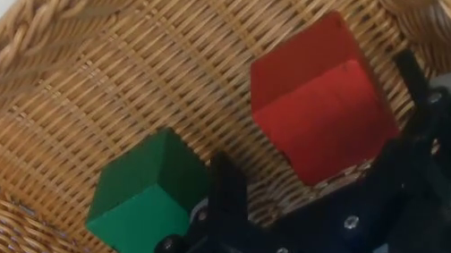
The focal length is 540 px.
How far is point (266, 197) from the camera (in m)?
0.331
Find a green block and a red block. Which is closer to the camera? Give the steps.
Green block: pixel (148, 198), depth ~ 26.5 cm
Red block: pixel (322, 96), depth ~ 23.2 cm
Depths: 23.2 < 26.5
Closer to the camera: red block
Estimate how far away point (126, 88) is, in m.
0.293
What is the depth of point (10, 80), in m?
0.259
